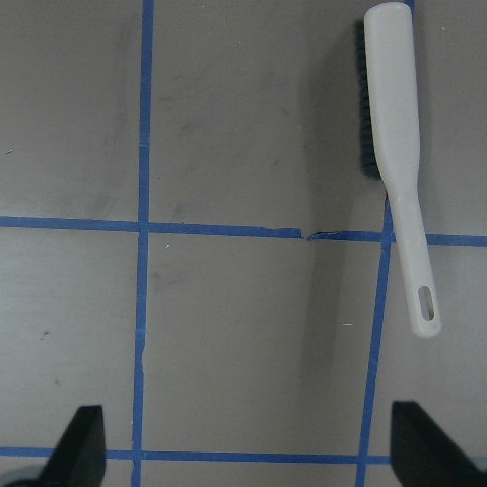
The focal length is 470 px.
The brush located at [389, 134] closer than 0.2 meters to the fingertips?
no
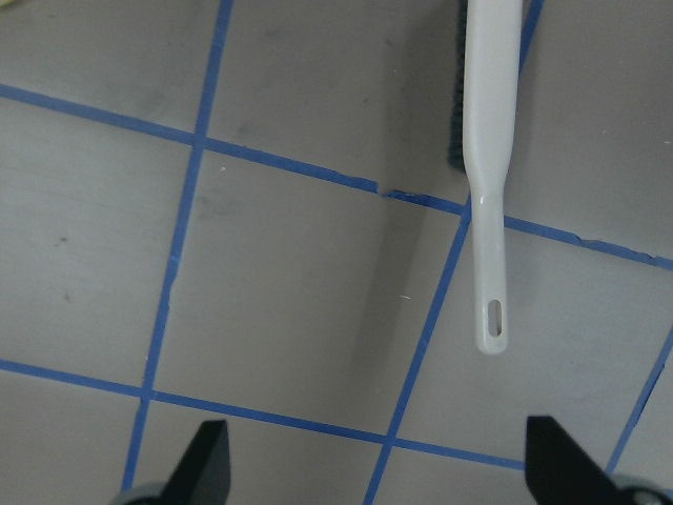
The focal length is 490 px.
The brush located at [485, 100] closer than 0.51 meters to the fingertips?
yes
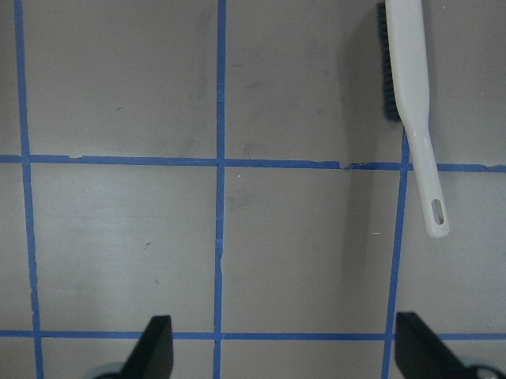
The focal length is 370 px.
The brush located at [399, 16] closer than 0.24 meters to the fingertips?
no
